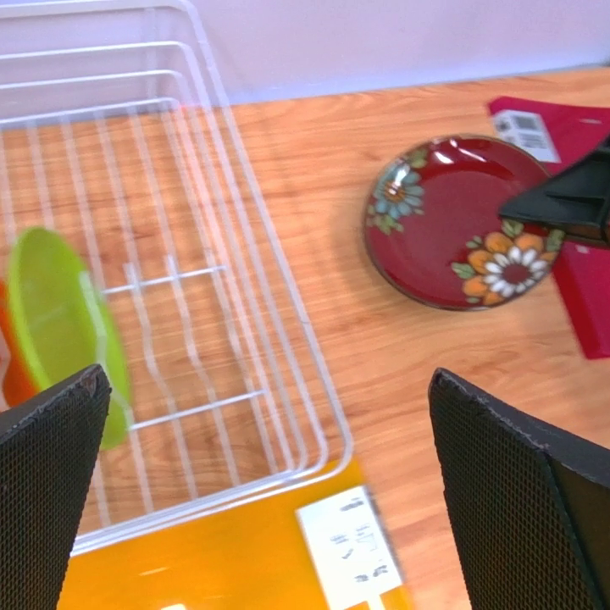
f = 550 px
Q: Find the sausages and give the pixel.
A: sausages not found
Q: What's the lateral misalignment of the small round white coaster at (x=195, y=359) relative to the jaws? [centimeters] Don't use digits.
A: not in frame
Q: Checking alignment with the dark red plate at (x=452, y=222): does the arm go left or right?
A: right
